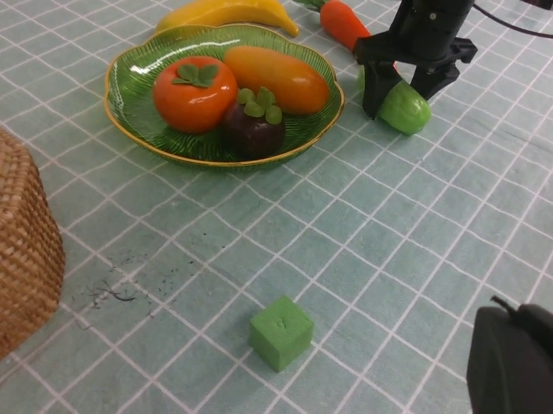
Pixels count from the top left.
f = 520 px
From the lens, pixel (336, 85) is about 583 millimetres away.
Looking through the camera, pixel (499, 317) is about 103 millimetres away.
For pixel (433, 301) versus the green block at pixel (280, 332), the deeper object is pixel (433, 301).
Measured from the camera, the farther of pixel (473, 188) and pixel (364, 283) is pixel (473, 188).
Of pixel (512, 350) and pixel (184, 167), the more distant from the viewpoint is pixel (184, 167).
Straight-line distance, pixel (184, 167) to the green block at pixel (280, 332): 236 millimetres.
